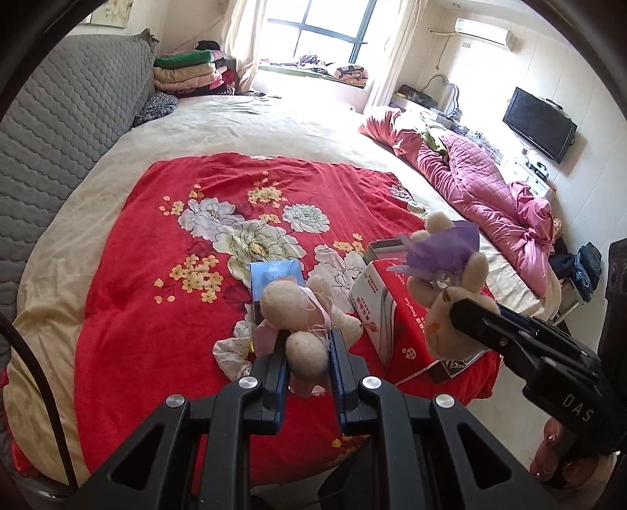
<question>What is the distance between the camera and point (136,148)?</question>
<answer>60.4 centimeters</answer>
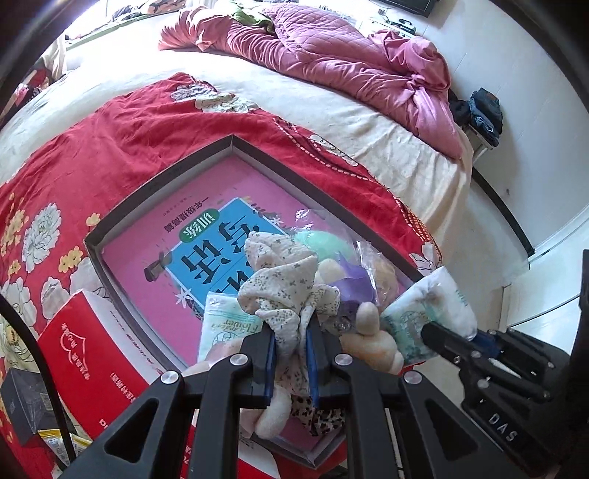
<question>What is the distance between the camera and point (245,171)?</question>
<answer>26.8 centimeters</answer>
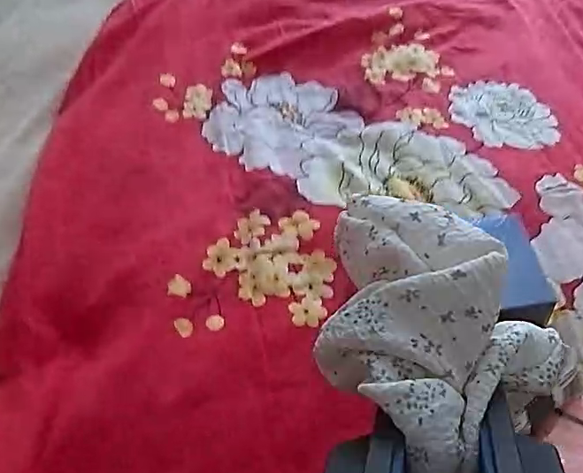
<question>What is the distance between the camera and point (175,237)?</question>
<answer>39.8 centimeters</answer>
